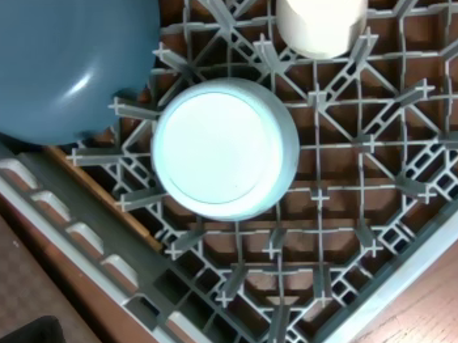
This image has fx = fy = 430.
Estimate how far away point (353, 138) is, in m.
0.38
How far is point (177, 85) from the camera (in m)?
0.39
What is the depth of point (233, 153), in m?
0.31
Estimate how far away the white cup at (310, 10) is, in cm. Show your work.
Physical size ≈ 6.3 cm
Opposite edges: (276, 10), (365, 10)
Apparent size = 365 - 276 = 89 px
Depth = focal length × physical size / apparent size = 430 × 6.3 / 89 = 30.4 cm
